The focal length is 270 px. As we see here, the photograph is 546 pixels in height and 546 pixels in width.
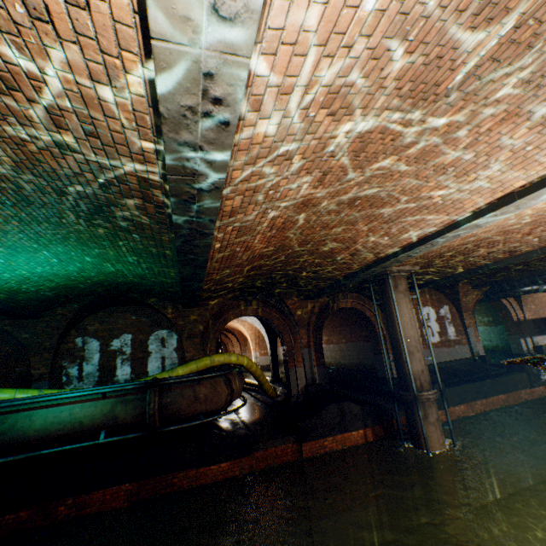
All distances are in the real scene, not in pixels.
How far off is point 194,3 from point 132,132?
1.29m

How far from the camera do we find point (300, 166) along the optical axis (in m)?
3.34

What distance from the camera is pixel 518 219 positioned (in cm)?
642

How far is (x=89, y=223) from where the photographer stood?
13.8 feet

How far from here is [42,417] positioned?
20.0ft

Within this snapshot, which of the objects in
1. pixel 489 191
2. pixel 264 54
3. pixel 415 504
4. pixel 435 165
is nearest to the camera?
pixel 264 54

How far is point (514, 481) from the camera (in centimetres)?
1125

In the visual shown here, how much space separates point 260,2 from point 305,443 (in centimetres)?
1079

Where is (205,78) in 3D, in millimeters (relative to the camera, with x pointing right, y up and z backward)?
(-436, 1247, -1754)

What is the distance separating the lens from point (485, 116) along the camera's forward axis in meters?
3.01

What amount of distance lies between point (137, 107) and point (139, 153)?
21.8 inches

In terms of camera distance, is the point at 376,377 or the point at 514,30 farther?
the point at 376,377

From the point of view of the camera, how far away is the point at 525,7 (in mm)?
2002

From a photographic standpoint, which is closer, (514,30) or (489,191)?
(514,30)

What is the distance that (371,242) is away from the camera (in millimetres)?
6320

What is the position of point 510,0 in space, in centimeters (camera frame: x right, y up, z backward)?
(169, 194, -194)

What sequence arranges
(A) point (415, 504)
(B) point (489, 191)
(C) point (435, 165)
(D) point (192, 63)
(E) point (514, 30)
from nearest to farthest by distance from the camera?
(D) point (192, 63) → (E) point (514, 30) → (C) point (435, 165) → (B) point (489, 191) → (A) point (415, 504)

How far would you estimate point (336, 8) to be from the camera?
5.55ft

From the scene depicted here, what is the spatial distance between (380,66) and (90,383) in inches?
480

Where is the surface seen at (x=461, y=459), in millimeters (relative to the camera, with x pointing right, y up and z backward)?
(7461, -7394, -10828)

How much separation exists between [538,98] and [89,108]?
168 inches

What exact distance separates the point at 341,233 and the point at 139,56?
4.83 m
